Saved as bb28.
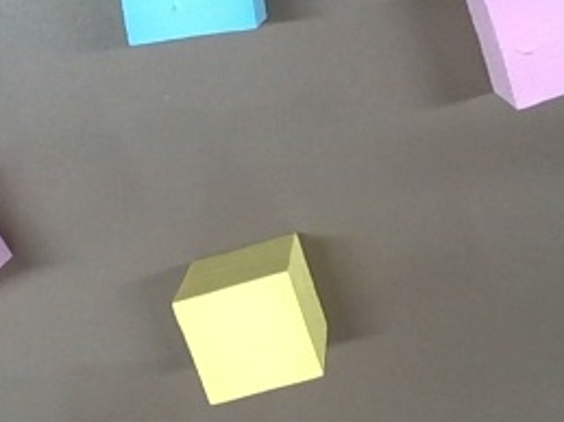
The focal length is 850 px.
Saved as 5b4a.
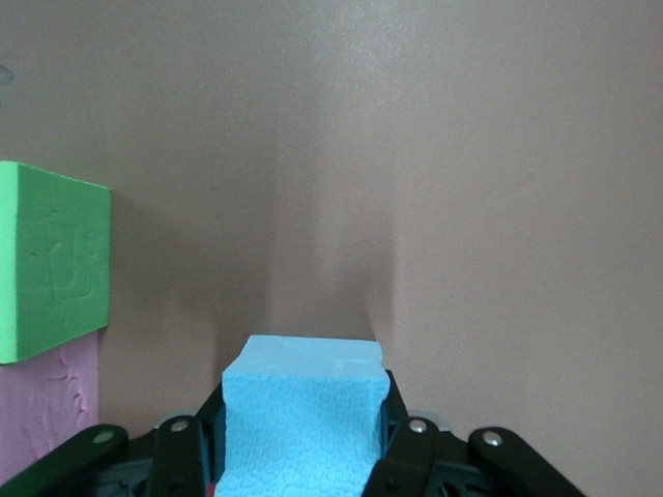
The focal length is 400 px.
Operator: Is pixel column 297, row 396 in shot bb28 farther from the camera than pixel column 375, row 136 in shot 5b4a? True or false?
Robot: True.
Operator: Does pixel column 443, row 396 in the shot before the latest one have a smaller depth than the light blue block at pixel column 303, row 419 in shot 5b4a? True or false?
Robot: False.
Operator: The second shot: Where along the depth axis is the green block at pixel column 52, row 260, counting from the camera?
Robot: Around 137mm.
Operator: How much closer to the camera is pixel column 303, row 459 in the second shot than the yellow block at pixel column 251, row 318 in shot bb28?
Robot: 292mm.
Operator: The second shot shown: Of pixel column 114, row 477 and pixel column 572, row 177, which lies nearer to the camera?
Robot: Pixel column 114, row 477.
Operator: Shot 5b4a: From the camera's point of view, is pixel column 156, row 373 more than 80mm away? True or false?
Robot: True.
